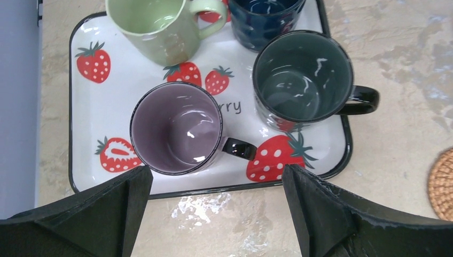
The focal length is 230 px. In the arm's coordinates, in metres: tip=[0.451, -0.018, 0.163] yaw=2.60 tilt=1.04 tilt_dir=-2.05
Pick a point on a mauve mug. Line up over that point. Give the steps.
Mauve mug: at (178, 139)
Going straight down, the gripper lands at: (235, 173)
Gap right in the image ≈ -0.072 m
Gap up in the image ≈ 0.042 m
Image right, in the arm's axes = (cos(yaw), sin(yaw)) = (cos(2.60), sin(2.60)) = (-0.857, 0.516)
Image up, in the arm's axes = (-sin(yaw), cos(yaw)) = (-0.516, -0.857)
Move = gap right × image right + gap up × image up = -0.072 × (-0.857, 0.516) + 0.042 × (-0.516, -0.857) = (0.040, -0.073) m
Target = tip + move = (0.451, -0.018) + (0.040, -0.073) = (0.491, -0.091) m
Distance to move = √(0.040² + (-0.073)²) = 0.083 m
Lined up already (within 0.02 m)? 0.083 ≥ 0.02, so no
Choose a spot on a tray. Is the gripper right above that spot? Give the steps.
Tray: at (106, 95)
Going straight down, the gripper lands at: (235, 173)
Gap right in the image ≈ -0.182 m
Gap up in the image ≈ 0.106 m
Image right, in the arm's axes = (cos(yaw), sin(yaw)) = (cos(2.60), sin(2.60)) = (-0.857, 0.516)
Image up, in the arm's axes = (-sin(yaw), cos(yaw)) = (-0.516, -0.857)
Move = gap right × image right + gap up × image up = -0.182 × (-0.857, 0.516) + 0.106 × (-0.516, -0.857) = (0.101, -0.185) m
Target = tip + move = (0.451, -0.018) + (0.101, -0.185) = (0.552, -0.203) m
Distance to move = √(0.101² + (-0.185)²) = 0.211 m
Lined up (within 0.02 m)? 0.211 ≥ 0.02, so no
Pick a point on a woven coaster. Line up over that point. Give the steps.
Woven coaster: at (440, 176)
Going straight down, the gripper lands at: (235, 173)
Gap right in the image ≈ 0.238 m
Gap up in the image ≈ -0.004 m
Image right, in the arm's axes = (cos(yaw), sin(yaw)) = (cos(2.60), sin(2.60)) = (-0.857, 0.516)
Image up, in the arm's axes = (-sin(yaw), cos(yaw)) = (-0.516, -0.857)
Move = gap right × image right + gap up × image up = 0.238 × (-0.857, 0.516) + (-0.004) × (-0.516, -0.857) = (-0.202, 0.126) m
Target = tip + move = (0.451, -0.018) + (-0.202, 0.126) = (0.249, 0.108) m
Distance to move = √((-0.202)² + 0.126²) = 0.238 m
Lined up already (within 0.02 m)? 0.238 ≥ 0.02, so no
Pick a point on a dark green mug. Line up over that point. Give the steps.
Dark green mug: at (305, 88)
Going straight down, the gripper lands at: (235, 173)
Gap right in the image ≈ 0.089 m
Gap up in the image ≈ 0.104 m
Image right, in the arm's axes = (cos(yaw), sin(yaw)) = (cos(2.60), sin(2.60)) = (-0.857, 0.516)
Image up, in the arm's axes = (-sin(yaw), cos(yaw)) = (-0.516, -0.857)
Move = gap right × image right + gap up × image up = 0.089 × (-0.857, 0.516) + 0.104 × (-0.516, -0.857) = (-0.130, -0.043) m
Target = tip + move = (0.451, -0.018) + (-0.130, -0.043) = (0.321, -0.061) m
Distance to move = √((-0.130)² + (-0.043)²) = 0.137 m
Lined up already (within 0.02 m)? 0.137 ≥ 0.02, so no
